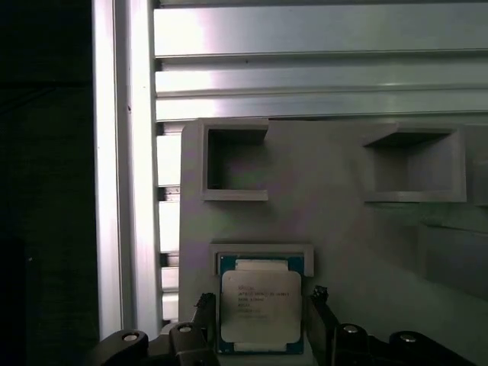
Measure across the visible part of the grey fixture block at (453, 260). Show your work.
True span: about 3.1 cm
Edges: (450, 287), (457, 229)
Span in pixels = sqrt((457 - 450)^2 + (287 - 229)^2) = 58 px
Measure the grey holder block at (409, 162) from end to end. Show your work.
True span: about 4.8 cm
Edges: (372, 162), (465, 162)
Span in pixels = 465 - 372 = 93 px
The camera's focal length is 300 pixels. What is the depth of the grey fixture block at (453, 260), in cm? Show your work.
Distance from the camera = focal length * true span / span in pixels = 300 * 3.1 / 58 = 16.0 cm
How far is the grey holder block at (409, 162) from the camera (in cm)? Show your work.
Distance from the camera = focal length * true span / span in pixels = 300 * 4.8 / 93 = 15.5 cm
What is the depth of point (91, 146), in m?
1.013
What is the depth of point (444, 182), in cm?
14.8
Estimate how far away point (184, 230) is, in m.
0.177
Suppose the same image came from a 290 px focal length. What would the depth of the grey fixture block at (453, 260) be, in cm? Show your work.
Distance from the camera = focal length * true span / span in pixels = 290 * 3.1 / 58 = 15.5 cm
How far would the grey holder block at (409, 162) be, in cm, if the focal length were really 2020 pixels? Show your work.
Distance from the camera = focal length * true span / span in pixels = 2020 * 4.8 / 93 = 104.3 cm
